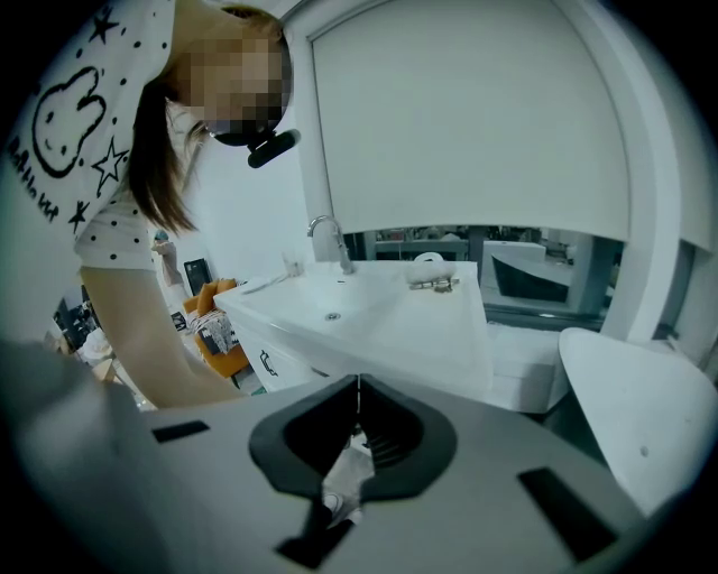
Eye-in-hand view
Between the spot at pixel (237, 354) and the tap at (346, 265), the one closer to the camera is the tap at (346, 265).
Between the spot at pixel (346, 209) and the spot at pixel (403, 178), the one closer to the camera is the spot at pixel (403, 178).
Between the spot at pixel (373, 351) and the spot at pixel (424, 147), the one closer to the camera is the spot at pixel (373, 351).
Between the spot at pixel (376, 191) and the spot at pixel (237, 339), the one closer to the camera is the spot at pixel (376, 191).
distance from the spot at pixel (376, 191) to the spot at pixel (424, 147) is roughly 11.9in
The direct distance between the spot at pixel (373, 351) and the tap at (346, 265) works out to 19.2in.
